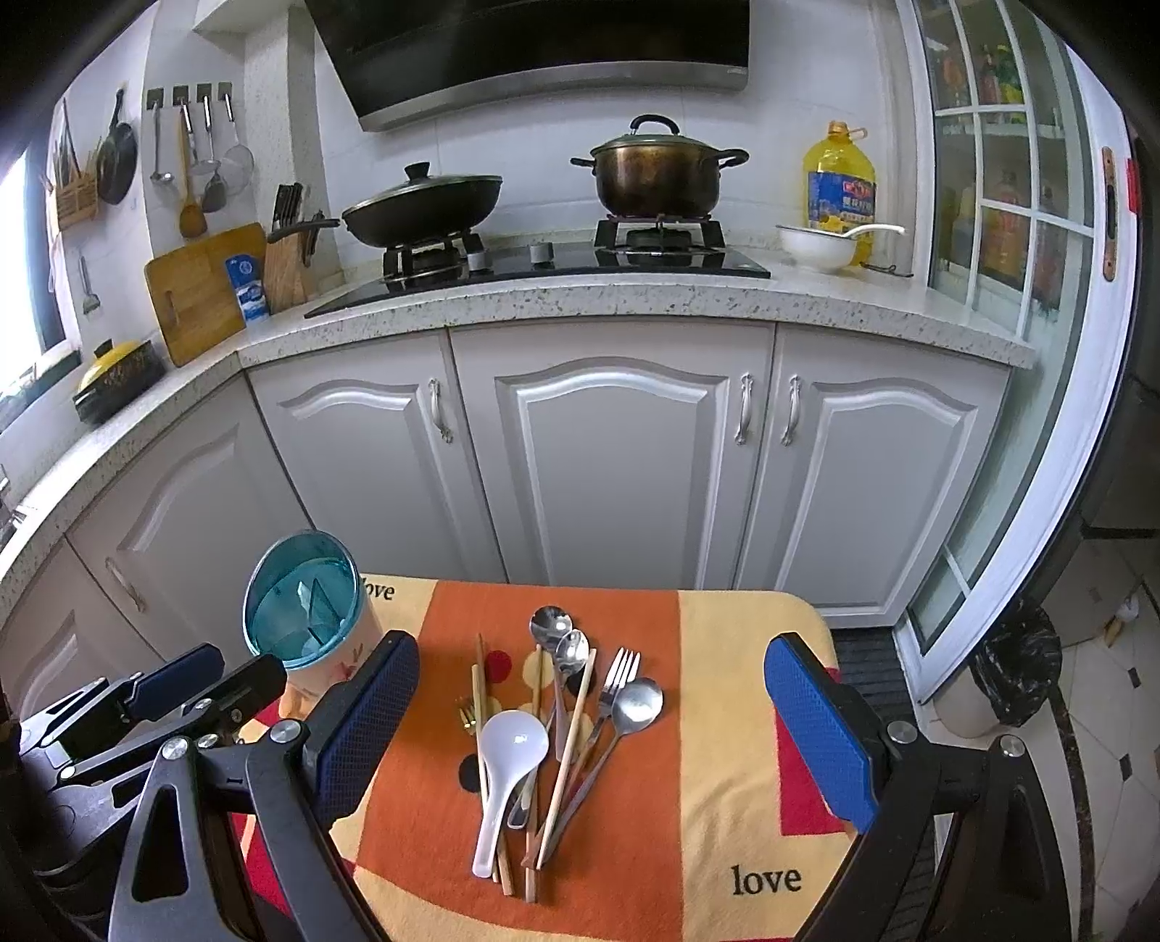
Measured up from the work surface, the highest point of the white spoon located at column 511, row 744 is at 22 millimeters.
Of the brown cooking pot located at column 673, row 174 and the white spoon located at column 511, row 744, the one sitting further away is the brown cooking pot.
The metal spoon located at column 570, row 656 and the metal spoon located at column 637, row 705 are 79 millimeters apart.
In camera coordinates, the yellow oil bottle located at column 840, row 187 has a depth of 629 millimeters.
